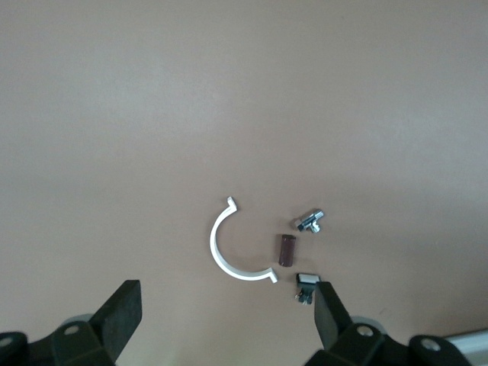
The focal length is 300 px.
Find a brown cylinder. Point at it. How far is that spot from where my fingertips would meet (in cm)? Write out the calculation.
Where the fingertips would meet: at (227, 297), depth ≈ 16.4 cm
Brown cylinder: at (287, 251), depth ≈ 59.2 cm
Ahead = object depth − fingertip depth = 59.2 − 16.4 = 42.8 cm
Right of the fingertips ≈ 9.2 cm
Down from the fingertips ≈ 6.8 cm
Distance = √(ahead² + right² + down²) = √(42.8² + 9.2² + 6.8²) = 44.3 cm
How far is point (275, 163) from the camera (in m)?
0.593
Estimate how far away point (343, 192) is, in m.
0.597
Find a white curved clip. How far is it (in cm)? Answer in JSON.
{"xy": [248, 276], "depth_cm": 61.3}
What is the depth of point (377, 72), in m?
0.558
